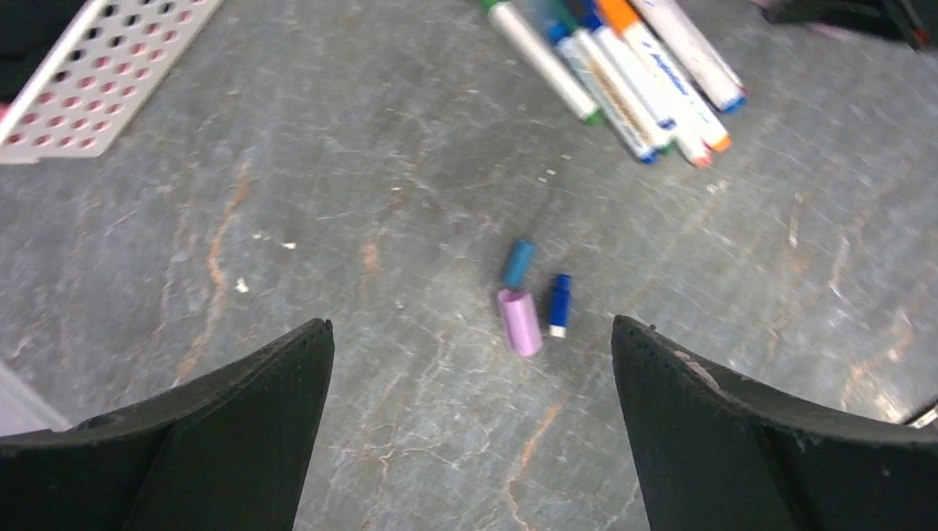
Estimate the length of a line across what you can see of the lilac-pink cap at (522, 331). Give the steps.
Real size ≈ 4.4 cm
Edges: (513, 291), (529, 356)
Apparent size = √((529 - 513)² + (356 - 291)²) = 67 px
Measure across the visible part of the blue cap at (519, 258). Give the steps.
Real size ≈ 3.2 cm
Edges: (508, 285), (527, 242)
Apparent size = √((527 - 508)² + (285 - 242)²) = 47 px
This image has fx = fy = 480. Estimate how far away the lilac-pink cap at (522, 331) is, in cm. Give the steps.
Distance from the camera = focal length · real size / apparent size = 480 · 4.4 / 67 = 31.5 cm
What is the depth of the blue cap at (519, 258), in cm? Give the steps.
Distance from the camera = focal length · real size / apparent size = 480 · 3.2 / 47 = 32.7 cm
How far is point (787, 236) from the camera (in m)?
0.309
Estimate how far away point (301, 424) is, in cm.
12.0
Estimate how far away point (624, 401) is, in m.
0.135
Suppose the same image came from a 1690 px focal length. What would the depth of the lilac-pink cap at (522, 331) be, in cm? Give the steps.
Distance from the camera = focal length · real size / apparent size = 1690 · 4.4 / 67 = 111.0 cm
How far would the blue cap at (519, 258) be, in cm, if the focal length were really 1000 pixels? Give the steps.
Distance from the camera = focal length · real size / apparent size = 1000 · 3.2 / 47 = 68.1 cm
